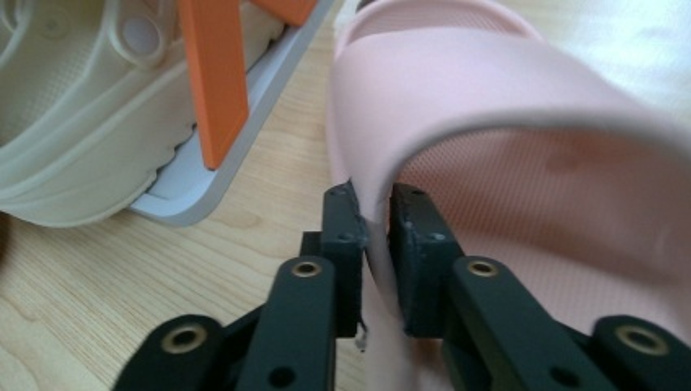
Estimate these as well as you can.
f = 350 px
Behind the surface at (x=100, y=79), at a greater camera distance, sits the surface at (x=224, y=160), by 29mm.
The camera sees the surface at (x=111, y=305) at a depth of 173mm.
The distance between the camera and the surface at (x=553, y=23) comes out to 190mm.
The estimated distance from the surface at (x=224, y=160) to the surface at (x=305, y=201) is 49mm.
Along the camera's viewing axis, the surface at (x=212, y=67) is 161mm out.
The camera is separated from the surface at (x=204, y=176) by 181mm.
